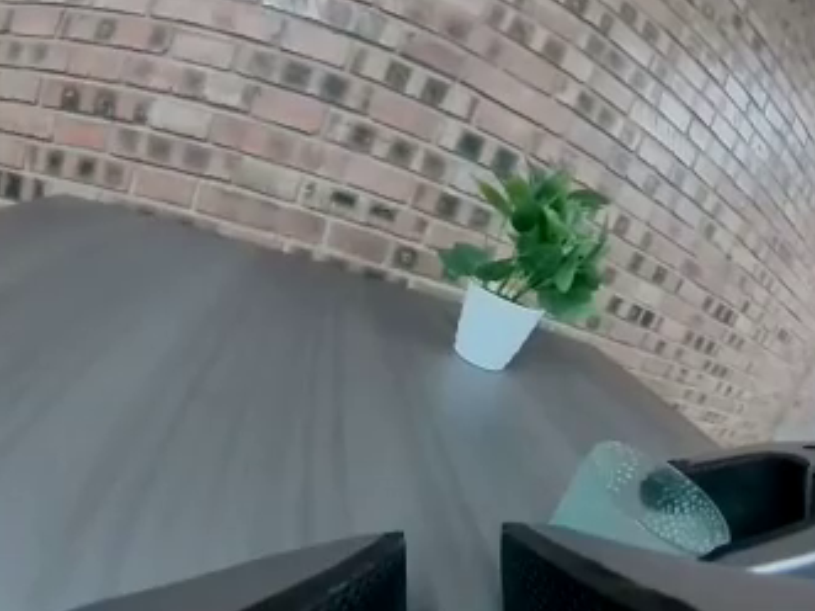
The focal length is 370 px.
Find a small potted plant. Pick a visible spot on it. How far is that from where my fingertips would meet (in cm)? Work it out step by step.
Where the fingertips would meet: pixel (482, 508), depth: about 11.0 cm
Small potted plant: pixel (552, 222), depth: about 39.2 cm
Ahead = object depth - fingertip depth = 39.2 - 11.0 = 28.2 cm
Right of the fingertips: about 9.7 cm
Down from the fingertips: about -18.1 cm
Total distance = sqrt(ahead^2 + right^2 + down^2) = sqrt(28.2^2 + 9.7^2 + (-18.1)^2) = 34.9 cm
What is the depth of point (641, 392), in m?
0.689
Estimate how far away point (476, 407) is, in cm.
38.0
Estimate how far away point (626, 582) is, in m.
0.065
